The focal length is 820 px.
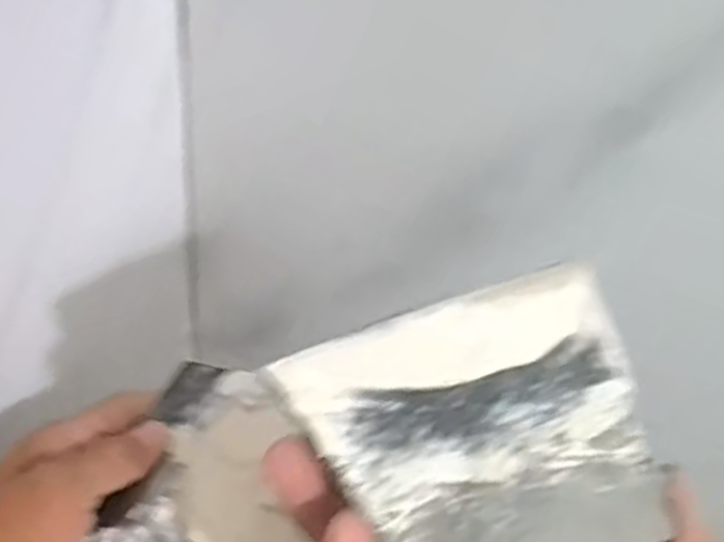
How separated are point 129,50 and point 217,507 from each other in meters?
0.196

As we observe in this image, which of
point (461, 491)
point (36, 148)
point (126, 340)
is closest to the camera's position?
point (461, 491)

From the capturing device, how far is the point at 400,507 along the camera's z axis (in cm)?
20.7

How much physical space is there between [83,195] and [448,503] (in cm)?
23.2

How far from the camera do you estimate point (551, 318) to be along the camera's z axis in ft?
0.775

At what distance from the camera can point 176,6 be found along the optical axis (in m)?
0.369

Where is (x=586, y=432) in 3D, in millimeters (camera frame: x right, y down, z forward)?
(61, 45, 227)

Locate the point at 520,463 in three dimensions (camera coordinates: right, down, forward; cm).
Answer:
(4.2, 5.2, 21.8)

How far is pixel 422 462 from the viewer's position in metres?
0.212

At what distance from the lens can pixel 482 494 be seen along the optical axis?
0.213 metres

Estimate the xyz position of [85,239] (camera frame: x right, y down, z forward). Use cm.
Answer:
(-13.1, -1.5, 37.8)

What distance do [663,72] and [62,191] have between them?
9.41 inches

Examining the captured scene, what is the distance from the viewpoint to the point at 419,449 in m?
0.213

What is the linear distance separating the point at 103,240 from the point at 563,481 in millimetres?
261

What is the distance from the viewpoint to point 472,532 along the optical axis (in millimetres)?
210

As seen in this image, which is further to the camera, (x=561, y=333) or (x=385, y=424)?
(x=561, y=333)

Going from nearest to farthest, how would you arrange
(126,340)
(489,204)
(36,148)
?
(36,148) → (489,204) → (126,340)

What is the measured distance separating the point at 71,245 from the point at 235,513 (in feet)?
0.487

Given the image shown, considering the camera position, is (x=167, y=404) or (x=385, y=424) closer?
(x=385, y=424)

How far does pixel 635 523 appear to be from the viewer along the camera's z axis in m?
0.219

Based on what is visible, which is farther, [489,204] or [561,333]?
[489,204]

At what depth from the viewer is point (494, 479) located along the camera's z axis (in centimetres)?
21.5

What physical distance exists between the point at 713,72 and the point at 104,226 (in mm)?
264
